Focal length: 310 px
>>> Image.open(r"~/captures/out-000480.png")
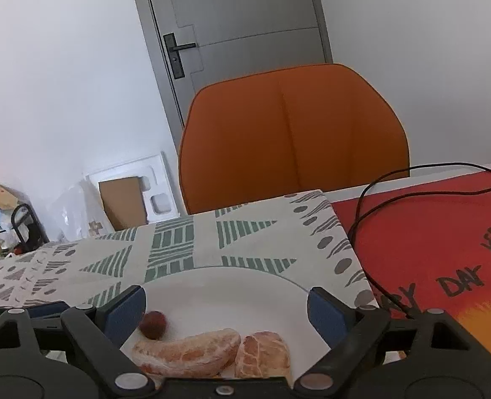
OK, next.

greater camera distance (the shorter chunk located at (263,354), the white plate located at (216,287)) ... white plate
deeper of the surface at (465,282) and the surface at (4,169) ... surface at (4,169)
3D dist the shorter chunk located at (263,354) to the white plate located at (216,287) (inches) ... 3.1
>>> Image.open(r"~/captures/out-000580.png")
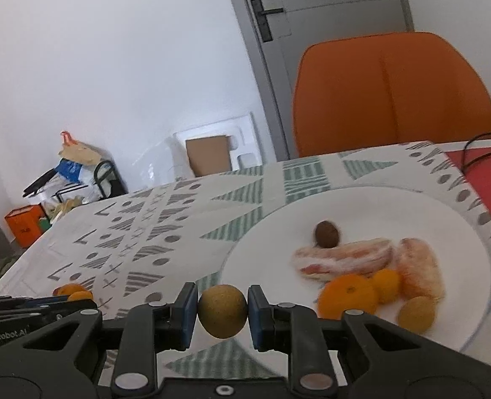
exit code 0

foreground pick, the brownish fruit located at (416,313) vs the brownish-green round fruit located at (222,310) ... brownish-green round fruit
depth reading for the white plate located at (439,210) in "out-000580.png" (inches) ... 9.2
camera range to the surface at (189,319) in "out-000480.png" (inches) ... 9.6
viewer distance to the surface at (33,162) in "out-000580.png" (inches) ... 77.5
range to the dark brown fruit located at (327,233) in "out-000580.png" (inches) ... 10.7
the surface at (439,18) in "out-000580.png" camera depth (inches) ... 38.9
